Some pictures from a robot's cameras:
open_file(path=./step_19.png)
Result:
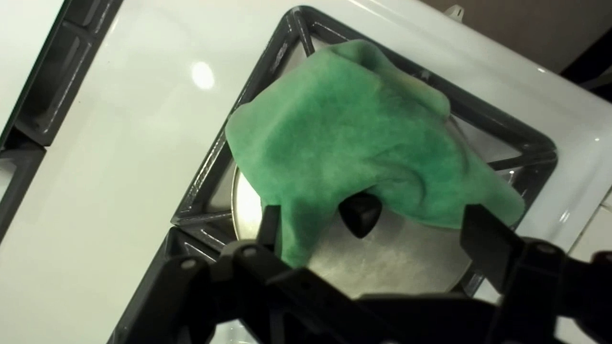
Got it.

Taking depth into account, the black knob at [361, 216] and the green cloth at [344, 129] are 46 millimeters apart.
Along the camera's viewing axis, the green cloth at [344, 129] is 180 millimeters out.
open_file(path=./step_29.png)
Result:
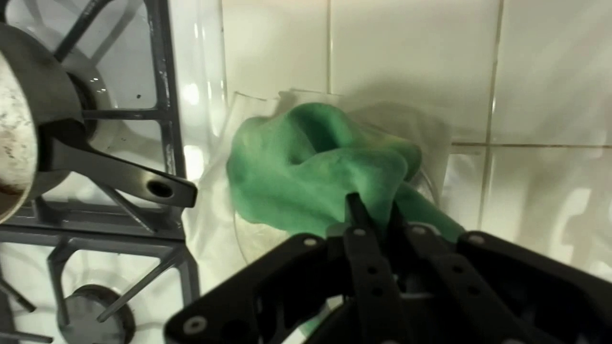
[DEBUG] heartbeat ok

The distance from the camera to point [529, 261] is 108 millimeters.
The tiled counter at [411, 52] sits 246 millimeters from the camera.
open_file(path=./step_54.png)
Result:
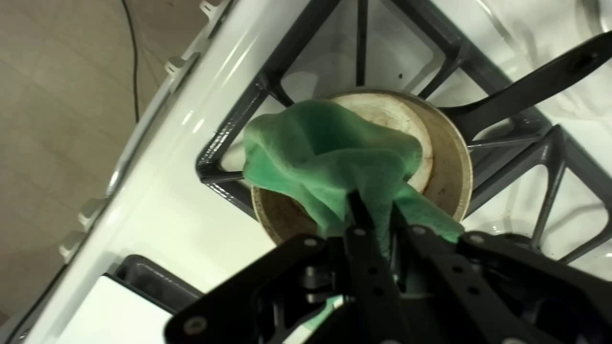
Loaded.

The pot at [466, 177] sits 258 millimeters from the camera.
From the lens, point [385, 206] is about 152 millimeters away.
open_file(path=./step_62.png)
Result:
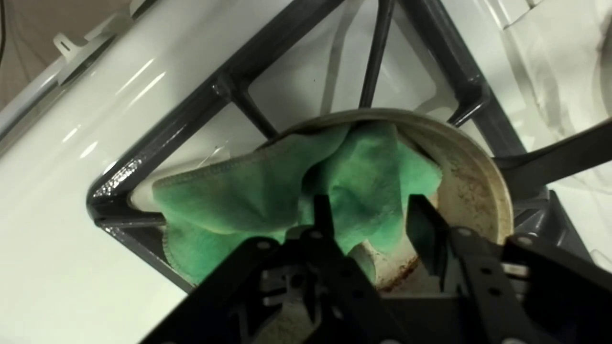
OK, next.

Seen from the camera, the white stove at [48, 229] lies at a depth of 239 millimeters.
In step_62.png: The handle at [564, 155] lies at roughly 187 millimeters from the camera.
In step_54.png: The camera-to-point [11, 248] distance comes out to 1866 millimeters.
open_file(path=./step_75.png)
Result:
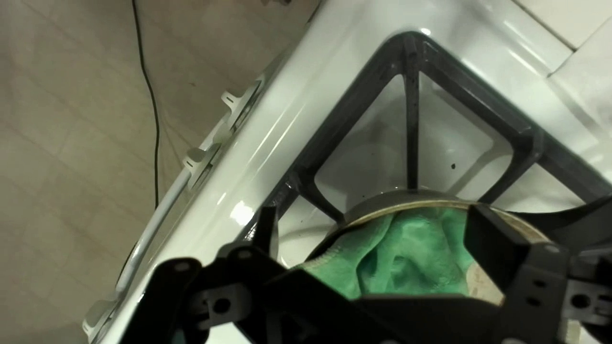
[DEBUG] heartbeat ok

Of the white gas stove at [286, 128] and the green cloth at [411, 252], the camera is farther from the white gas stove.
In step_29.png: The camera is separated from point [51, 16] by 321 millimeters.
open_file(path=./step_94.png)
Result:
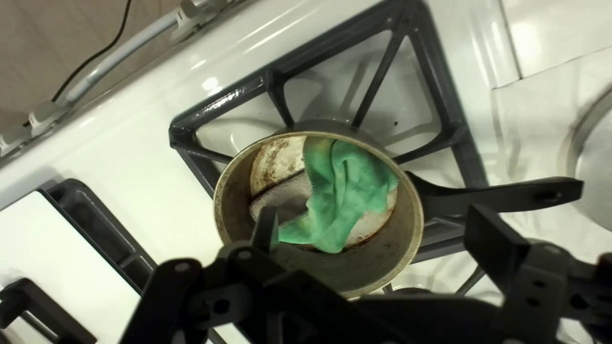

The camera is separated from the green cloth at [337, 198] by 290 millimeters.
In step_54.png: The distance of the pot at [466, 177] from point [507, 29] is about 129 millimeters.
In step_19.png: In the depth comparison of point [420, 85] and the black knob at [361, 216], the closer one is the black knob at [361, 216].
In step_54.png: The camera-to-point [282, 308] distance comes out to 107 millimeters.
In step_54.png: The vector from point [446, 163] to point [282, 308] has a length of 220 millimeters.
